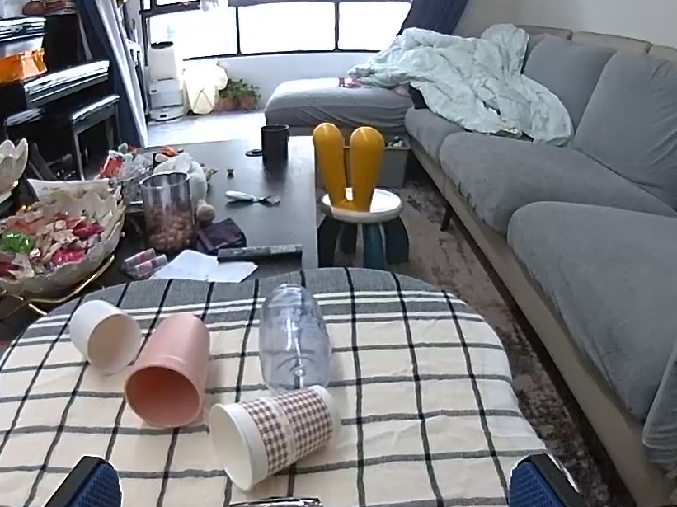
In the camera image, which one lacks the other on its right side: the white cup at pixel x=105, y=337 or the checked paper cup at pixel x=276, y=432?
the checked paper cup
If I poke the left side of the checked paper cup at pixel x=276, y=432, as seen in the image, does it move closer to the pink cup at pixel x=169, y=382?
no
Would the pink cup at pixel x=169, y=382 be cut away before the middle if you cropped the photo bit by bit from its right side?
no
